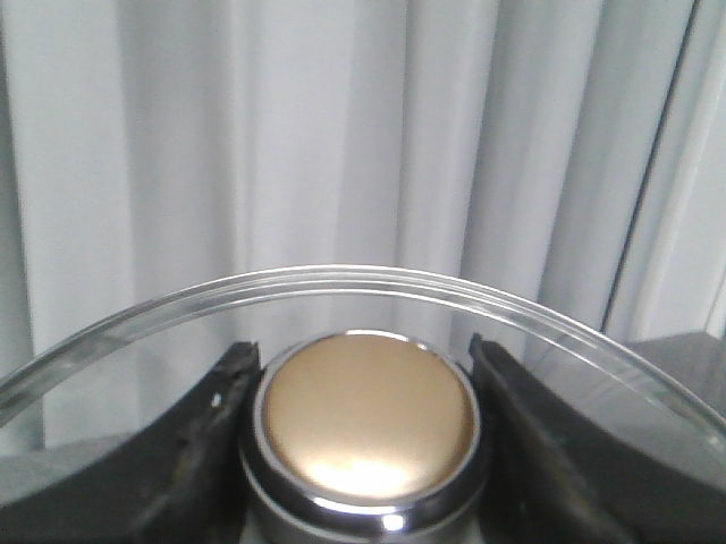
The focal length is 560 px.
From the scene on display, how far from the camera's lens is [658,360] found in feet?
2.306

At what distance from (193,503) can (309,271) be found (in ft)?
0.525

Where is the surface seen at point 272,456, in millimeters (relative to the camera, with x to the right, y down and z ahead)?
(-14, 31, 85)

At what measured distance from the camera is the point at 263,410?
0.092 metres

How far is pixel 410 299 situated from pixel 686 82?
545 mm

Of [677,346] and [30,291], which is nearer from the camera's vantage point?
[30,291]

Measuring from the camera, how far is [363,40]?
0.435m

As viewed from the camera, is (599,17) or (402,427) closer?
(402,427)

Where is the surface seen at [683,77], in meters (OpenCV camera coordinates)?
(0.345, -0.185, 0.609)

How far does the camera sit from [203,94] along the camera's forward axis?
0.444 meters

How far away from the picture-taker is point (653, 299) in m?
0.722

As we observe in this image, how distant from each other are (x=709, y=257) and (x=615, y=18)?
0.350 metres

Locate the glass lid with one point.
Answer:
(340, 278)

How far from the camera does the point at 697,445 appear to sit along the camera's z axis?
18.2cm

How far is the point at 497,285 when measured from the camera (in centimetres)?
63.8

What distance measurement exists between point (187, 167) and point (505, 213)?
1.099ft

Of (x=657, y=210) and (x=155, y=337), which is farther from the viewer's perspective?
(x=657, y=210)

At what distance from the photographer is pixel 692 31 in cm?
59.3
